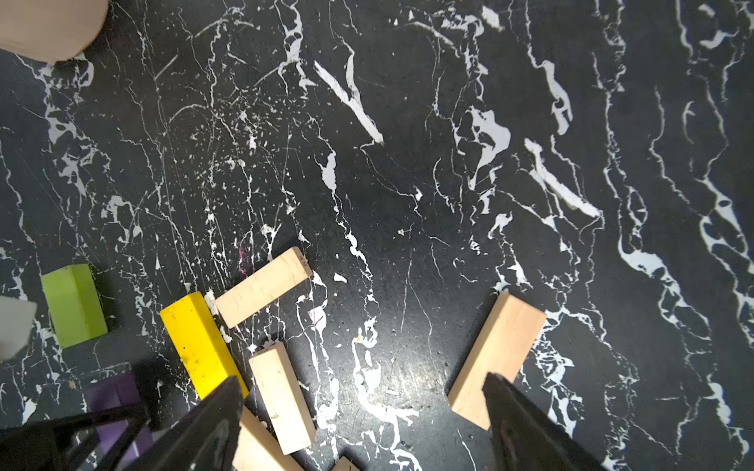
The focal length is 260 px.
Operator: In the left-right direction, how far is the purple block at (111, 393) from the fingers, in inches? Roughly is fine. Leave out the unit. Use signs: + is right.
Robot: -8
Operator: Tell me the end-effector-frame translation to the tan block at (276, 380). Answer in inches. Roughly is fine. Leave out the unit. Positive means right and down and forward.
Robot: (-3, 4, 3)
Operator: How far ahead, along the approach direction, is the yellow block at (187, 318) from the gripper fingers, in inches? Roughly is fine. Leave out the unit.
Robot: 4
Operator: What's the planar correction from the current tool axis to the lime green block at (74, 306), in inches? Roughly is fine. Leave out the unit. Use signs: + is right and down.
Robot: (-10, 2)
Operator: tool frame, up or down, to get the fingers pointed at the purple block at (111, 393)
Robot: down
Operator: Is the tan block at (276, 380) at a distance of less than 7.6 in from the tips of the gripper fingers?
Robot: yes
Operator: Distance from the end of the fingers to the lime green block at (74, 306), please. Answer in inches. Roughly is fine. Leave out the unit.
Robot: 11
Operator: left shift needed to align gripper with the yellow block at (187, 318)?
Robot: yes
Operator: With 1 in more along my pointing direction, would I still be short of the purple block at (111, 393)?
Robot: yes
